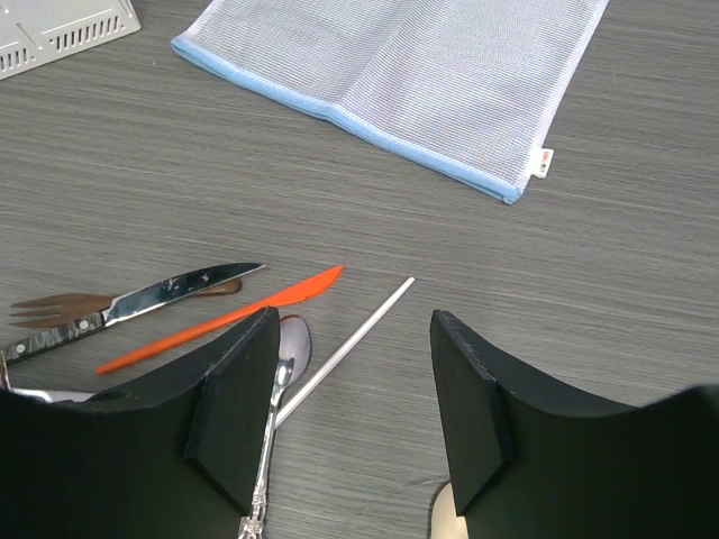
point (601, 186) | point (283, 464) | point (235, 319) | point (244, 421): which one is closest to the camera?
point (244, 421)

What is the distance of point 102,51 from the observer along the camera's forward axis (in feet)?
1.275

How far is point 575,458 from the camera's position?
0.174 ft

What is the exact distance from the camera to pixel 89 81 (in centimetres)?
37.9

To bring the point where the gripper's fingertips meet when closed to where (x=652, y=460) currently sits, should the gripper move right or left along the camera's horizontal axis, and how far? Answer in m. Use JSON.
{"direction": "right", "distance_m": 0.032}

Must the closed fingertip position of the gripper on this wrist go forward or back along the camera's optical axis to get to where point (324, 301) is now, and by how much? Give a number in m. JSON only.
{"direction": "forward", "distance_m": 0.173}

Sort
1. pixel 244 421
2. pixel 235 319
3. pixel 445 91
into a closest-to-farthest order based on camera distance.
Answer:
pixel 244 421 → pixel 235 319 → pixel 445 91

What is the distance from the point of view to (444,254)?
33.2cm

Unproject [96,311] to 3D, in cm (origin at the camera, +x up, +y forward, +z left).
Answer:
(-3.1, 31.5, 19.1)

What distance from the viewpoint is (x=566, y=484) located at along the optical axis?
58 mm

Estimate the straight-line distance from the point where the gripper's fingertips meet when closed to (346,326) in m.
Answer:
0.169

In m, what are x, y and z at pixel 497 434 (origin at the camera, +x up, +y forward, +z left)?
(-0.030, 0.080, -0.025)

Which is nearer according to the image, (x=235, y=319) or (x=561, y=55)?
(x=235, y=319)

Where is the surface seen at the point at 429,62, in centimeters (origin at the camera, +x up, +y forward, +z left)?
(17.9, 37.9, -5.9)

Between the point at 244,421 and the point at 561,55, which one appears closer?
the point at 244,421

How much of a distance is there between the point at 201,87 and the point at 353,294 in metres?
0.226

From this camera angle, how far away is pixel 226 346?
109mm

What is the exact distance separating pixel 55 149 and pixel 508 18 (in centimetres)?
40.8

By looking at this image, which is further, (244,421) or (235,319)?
(235,319)

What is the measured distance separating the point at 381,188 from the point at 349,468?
0.676ft

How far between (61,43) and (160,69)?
0.084 m

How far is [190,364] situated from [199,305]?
0.239m

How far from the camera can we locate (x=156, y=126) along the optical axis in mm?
366

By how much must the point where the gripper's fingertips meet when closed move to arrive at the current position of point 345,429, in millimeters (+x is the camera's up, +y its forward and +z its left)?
(-90, 147, 8)

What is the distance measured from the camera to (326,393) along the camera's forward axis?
30.3 centimetres

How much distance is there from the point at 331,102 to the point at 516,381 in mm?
323

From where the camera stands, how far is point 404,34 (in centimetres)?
38.7
